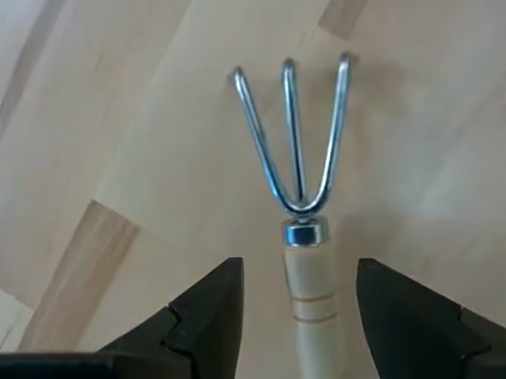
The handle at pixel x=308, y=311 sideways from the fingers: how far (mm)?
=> right: 3
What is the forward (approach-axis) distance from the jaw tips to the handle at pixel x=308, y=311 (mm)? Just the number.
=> 8
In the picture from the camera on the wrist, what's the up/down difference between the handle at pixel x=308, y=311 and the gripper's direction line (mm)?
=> down: 18
